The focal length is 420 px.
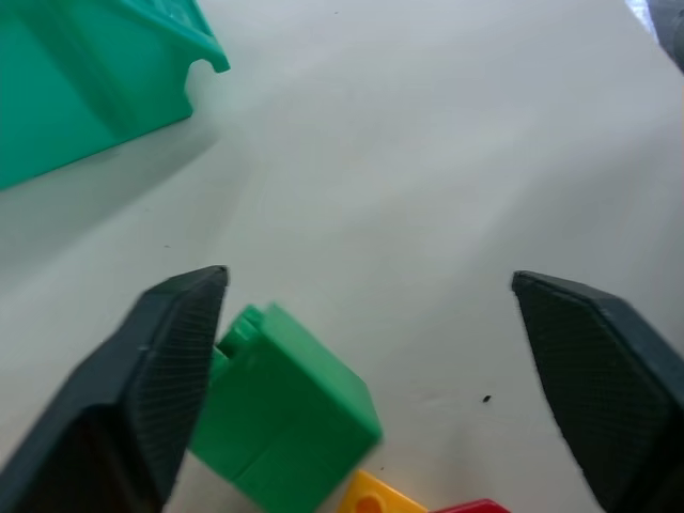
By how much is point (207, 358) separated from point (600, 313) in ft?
0.237

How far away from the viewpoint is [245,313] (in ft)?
0.368

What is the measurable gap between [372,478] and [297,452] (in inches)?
0.97

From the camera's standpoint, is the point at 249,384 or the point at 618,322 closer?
the point at 618,322

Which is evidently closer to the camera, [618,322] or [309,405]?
[618,322]

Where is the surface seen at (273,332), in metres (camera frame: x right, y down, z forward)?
(-0.017, 0.018, 0.103)

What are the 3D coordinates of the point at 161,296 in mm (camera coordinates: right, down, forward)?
(-31, 7, 74)

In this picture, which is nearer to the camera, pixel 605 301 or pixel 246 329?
pixel 605 301

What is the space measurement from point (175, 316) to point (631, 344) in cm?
7.2

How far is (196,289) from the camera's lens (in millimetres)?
79

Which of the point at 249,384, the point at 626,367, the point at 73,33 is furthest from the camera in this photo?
the point at 73,33

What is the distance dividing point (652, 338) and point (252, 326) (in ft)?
0.262

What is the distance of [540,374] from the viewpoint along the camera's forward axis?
88 mm

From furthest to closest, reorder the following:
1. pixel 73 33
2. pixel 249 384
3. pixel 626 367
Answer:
pixel 73 33 → pixel 249 384 → pixel 626 367

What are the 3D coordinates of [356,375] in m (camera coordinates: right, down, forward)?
(0.004, 0.036, 0.129)

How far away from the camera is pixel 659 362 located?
0.199 feet

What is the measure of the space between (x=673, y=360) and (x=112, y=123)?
21.3 centimetres

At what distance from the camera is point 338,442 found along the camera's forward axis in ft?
0.342

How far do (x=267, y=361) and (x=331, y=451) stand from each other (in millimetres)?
28

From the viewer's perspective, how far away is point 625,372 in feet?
0.207

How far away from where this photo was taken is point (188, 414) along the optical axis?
0.074 m

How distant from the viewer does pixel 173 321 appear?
0.068m

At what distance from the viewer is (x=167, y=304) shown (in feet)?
0.232
